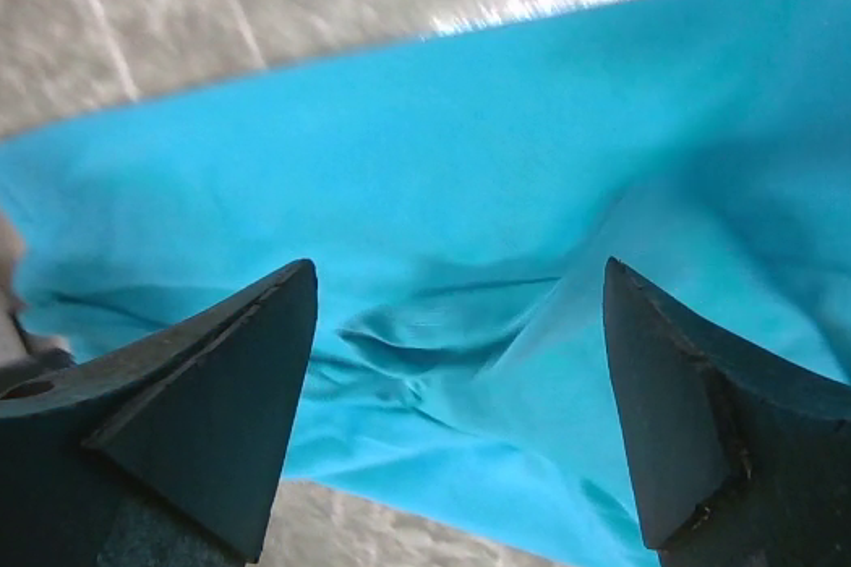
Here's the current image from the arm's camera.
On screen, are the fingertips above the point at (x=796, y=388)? Yes.
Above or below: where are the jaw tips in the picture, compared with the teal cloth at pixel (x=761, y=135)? Below.
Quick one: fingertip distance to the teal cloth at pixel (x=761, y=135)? Approximately 0.096 metres.
